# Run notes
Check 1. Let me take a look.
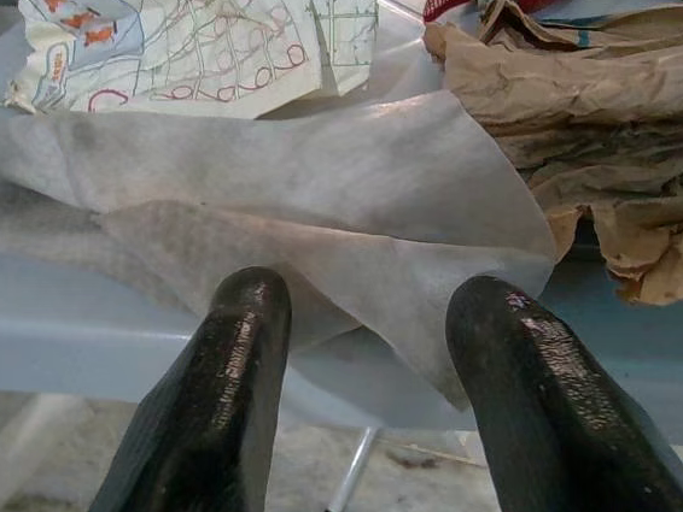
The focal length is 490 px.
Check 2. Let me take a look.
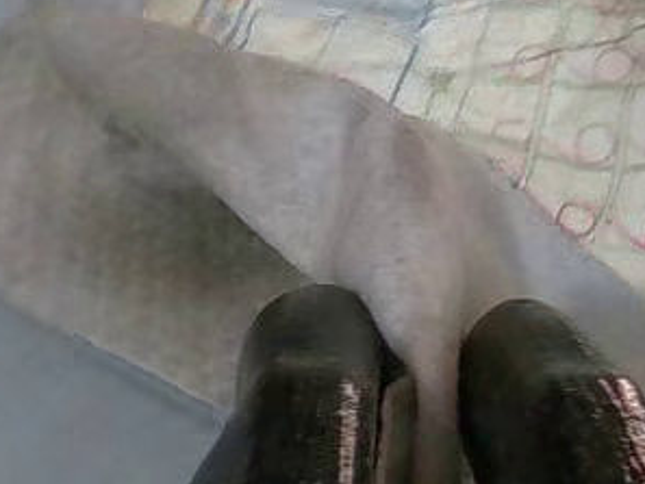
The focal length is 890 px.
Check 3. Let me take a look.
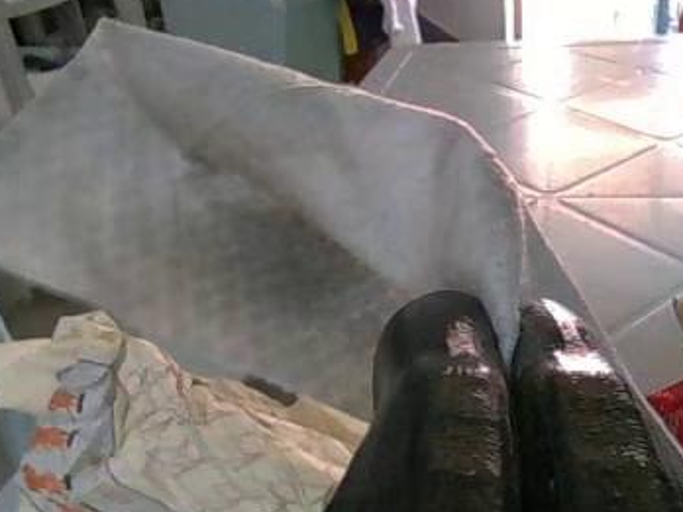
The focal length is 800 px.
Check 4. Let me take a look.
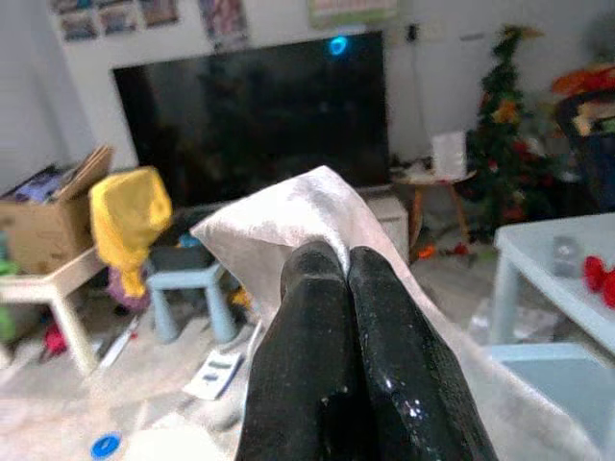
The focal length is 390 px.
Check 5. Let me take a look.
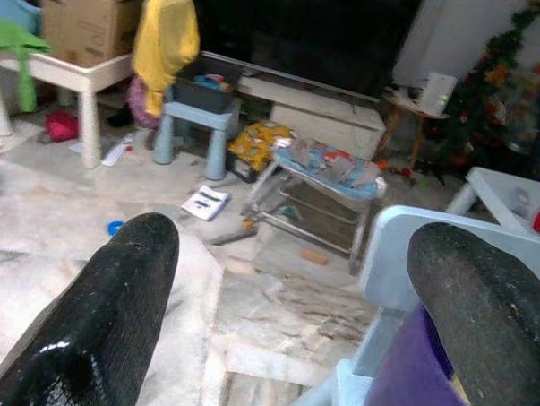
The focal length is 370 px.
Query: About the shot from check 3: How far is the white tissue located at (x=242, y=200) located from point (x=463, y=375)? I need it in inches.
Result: 2.4 in
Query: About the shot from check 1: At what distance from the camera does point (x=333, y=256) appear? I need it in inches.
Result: 4.2 in
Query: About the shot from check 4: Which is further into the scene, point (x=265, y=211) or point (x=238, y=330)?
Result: point (x=238, y=330)
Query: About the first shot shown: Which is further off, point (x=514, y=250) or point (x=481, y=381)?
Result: point (x=514, y=250)
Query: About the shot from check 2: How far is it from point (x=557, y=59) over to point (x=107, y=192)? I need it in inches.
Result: 3.2 in
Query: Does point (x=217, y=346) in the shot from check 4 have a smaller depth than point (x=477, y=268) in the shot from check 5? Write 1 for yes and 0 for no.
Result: 0
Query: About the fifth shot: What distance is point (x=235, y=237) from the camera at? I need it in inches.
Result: 50.6 in
